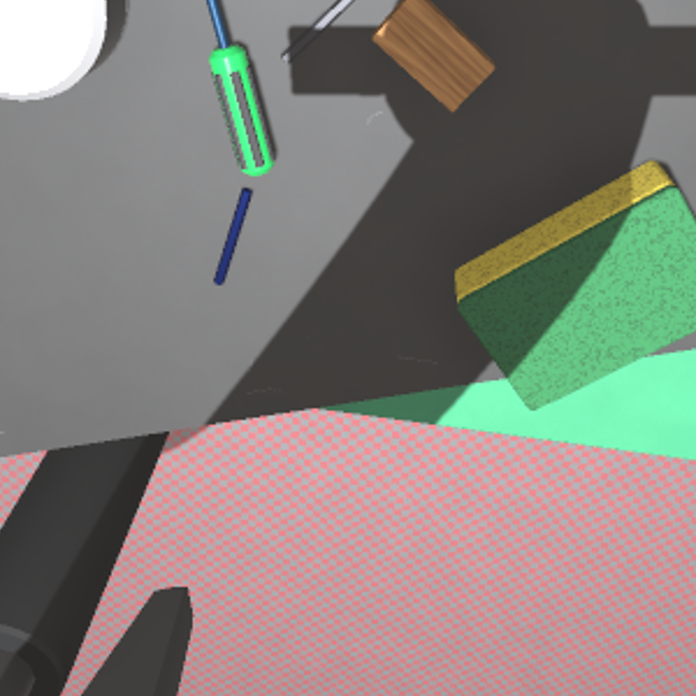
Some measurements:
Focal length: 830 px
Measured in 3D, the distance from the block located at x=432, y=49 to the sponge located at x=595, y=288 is 5.2 in.
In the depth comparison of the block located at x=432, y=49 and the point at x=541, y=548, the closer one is the block located at x=432, y=49.
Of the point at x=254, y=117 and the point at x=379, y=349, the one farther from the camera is the point at x=379, y=349.
